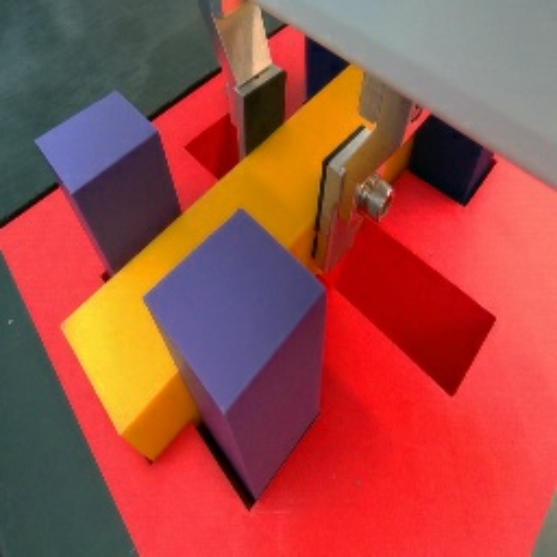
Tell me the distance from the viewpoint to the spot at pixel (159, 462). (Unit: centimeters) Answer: The spot at pixel (159, 462) sits about 11.4 centimeters away.
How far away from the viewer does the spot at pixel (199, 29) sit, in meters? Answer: About 0.321 meters from the camera.
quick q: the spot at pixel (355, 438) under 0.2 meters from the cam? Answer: yes
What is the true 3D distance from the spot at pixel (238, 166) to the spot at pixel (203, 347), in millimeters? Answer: 79 millimeters or so.
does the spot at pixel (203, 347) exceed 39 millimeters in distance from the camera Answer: yes
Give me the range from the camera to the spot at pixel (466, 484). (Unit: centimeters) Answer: Roughly 10.5 centimeters from the viewpoint.
